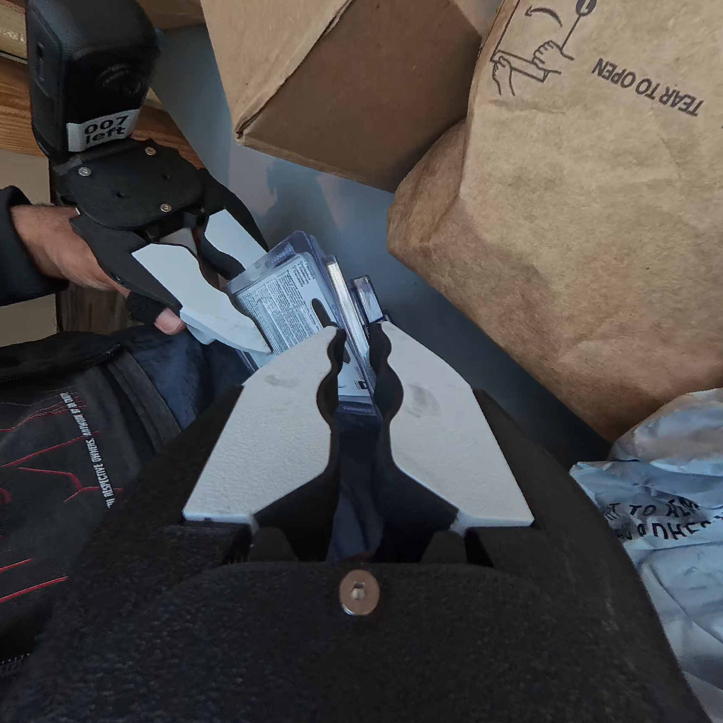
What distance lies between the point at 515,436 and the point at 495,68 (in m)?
0.103

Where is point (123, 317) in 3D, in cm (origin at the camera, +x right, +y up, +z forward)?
(-200.8, 36.7, 286.0)

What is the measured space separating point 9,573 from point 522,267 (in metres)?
0.270

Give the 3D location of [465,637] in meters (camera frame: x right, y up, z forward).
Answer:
(0.014, -0.037, 0.047)

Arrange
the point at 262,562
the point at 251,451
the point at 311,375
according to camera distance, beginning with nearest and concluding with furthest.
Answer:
1. the point at 262,562
2. the point at 251,451
3. the point at 311,375

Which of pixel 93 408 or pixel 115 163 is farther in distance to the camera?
pixel 93 408

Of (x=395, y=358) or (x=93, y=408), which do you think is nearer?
(x=395, y=358)

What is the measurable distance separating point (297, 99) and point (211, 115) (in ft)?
1.110

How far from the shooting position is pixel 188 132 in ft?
1.326

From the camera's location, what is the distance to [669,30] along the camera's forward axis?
0.081m

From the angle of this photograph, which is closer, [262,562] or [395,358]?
[262,562]

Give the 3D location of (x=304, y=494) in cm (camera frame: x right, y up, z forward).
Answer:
(-1.2, -2.6, 6.8)

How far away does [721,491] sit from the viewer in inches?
3.08

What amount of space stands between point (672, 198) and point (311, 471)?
11.8 cm

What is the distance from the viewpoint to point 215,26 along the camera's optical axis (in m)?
0.127

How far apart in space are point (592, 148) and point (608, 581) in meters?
0.106

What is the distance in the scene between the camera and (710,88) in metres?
0.082

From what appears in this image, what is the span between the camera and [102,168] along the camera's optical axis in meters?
0.194

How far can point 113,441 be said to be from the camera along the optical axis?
23.8cm

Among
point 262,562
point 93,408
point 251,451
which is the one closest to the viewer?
point 262,562

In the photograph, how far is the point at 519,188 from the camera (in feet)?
0.346

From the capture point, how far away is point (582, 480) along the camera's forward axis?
0.392 ft

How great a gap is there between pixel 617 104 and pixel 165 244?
214mm
